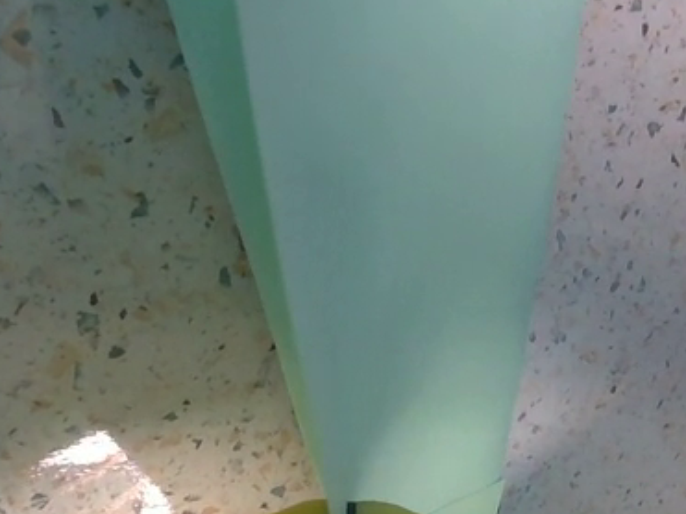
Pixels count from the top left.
How far into the scene is the folded paper at pixel [394, 165], counting from the camera? Answer in mm.
Around 120 mm.
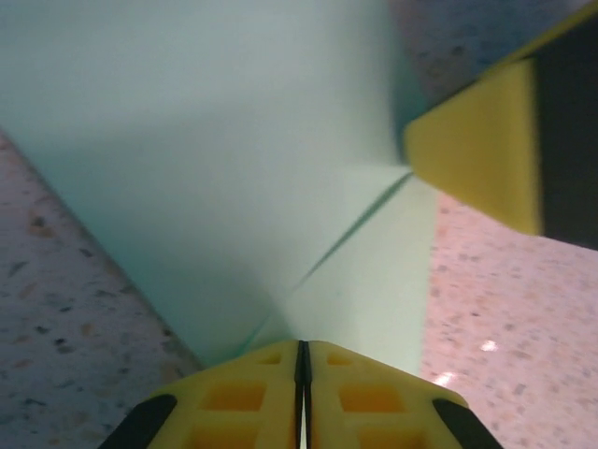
How far into the scene is the paper at pixel [234, 141], counting from the camera? Answer in mm.
Around 87 mm.
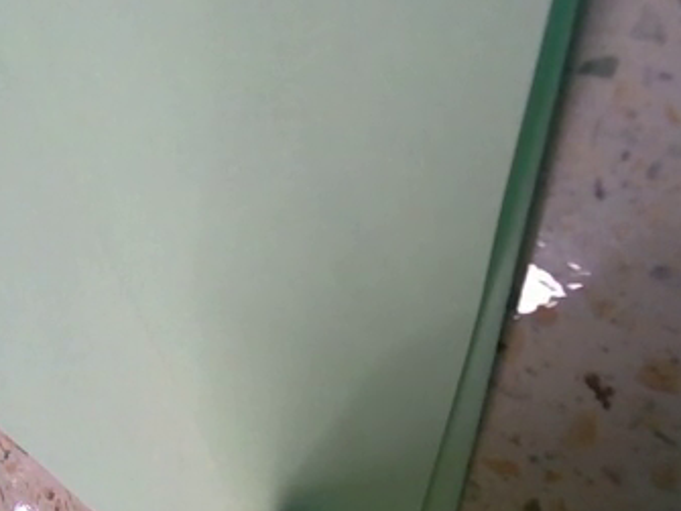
How far into the scene is the spot at [488, 479], counting from the camera? Answer in mm.
Around 74 mm.
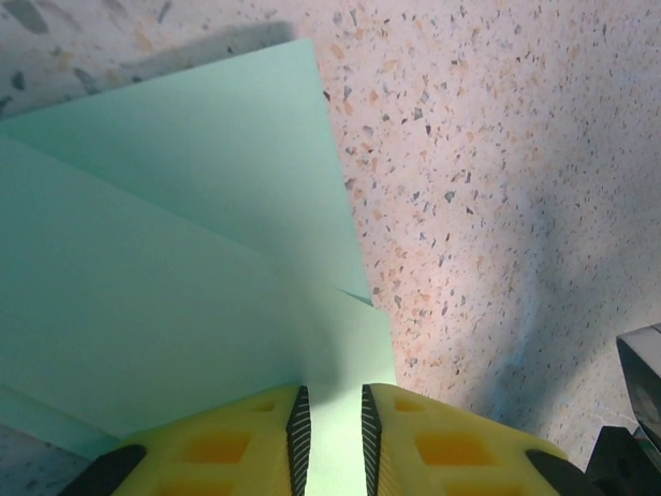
How far into the scene is the speckled table at pixel [500, 151], counting from the camera? Answer in mm.
Around 130 mm.
